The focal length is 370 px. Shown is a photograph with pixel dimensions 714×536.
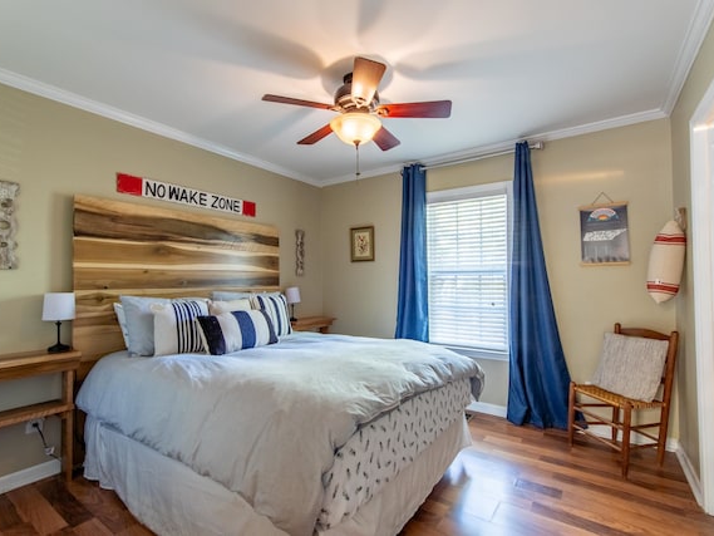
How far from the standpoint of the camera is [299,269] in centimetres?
443

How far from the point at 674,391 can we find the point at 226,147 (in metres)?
4.26

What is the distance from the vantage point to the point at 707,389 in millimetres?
2030

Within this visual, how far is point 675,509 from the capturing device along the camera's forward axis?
204cm

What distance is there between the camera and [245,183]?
382cm

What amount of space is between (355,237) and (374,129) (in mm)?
2290

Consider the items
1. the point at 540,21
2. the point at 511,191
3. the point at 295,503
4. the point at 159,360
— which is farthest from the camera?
the point at 511,191

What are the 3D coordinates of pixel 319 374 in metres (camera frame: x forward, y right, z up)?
(1.83, -0.19, -0.53)

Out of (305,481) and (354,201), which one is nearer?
(305,481)

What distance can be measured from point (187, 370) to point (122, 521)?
2.87ft

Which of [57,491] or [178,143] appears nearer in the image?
[57,491]

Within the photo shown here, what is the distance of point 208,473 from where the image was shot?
5.44 ft

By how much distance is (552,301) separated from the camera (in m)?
3.20

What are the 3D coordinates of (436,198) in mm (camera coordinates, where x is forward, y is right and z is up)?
(3876, 834, 728)

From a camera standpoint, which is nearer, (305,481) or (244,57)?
(305,481)

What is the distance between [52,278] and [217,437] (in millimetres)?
1810

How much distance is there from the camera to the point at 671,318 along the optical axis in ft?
9.04

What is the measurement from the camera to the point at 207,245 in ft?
11.1

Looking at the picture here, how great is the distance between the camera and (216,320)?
261cm

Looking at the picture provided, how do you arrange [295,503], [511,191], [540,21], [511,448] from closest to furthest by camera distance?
[295,503]
[540,21]
[511,448]
[511,191]

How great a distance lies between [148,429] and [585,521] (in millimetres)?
2384

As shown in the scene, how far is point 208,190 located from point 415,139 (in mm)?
1979

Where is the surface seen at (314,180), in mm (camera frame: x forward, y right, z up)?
(4630, -533, 1101)
